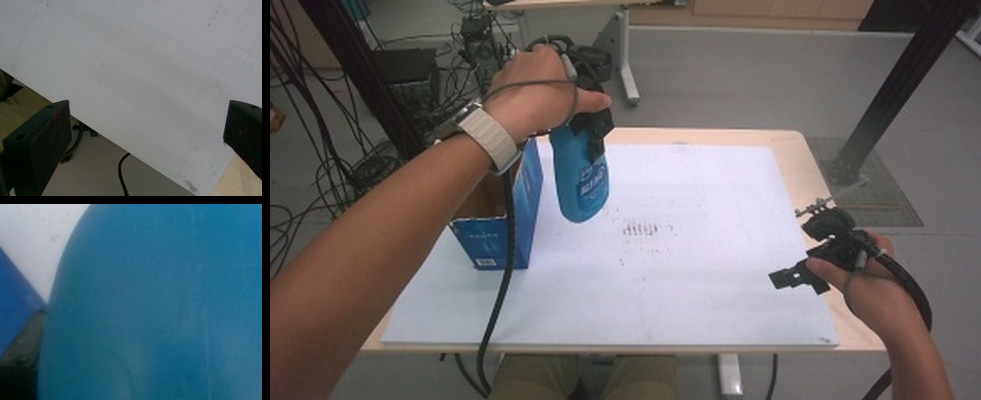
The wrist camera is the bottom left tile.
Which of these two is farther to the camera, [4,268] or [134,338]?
[4,268]

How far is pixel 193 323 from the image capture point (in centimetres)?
6.6

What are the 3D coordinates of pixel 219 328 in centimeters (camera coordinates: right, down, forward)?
(1.6, 0.5, 6.6)

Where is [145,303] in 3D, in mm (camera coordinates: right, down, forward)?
(3, 0, 68)

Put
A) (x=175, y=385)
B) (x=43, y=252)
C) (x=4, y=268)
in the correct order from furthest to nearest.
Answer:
(x=43, y=252) > (x=4, y=268) > (x=175, y=385)

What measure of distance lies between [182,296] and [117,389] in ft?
0.07

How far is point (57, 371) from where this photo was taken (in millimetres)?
70

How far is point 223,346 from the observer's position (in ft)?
0.21

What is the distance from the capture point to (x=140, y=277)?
0.230ft

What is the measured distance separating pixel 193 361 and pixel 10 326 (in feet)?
0.85

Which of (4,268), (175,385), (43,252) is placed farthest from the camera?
(43,252)

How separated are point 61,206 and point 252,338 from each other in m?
0.34

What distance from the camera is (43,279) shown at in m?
0.40

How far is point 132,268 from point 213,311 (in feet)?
0.06

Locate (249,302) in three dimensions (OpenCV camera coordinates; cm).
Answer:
(2.3, 0.0, 6.8)

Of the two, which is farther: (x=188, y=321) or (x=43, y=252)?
(x=43, y=252)

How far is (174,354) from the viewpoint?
0.06m

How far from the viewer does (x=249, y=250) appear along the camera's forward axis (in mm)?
73

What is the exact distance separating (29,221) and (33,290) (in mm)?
74

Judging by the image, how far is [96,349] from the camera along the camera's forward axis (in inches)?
2.64

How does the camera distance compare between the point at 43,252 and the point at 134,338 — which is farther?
the point at 43,252

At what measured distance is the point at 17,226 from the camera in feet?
1.25
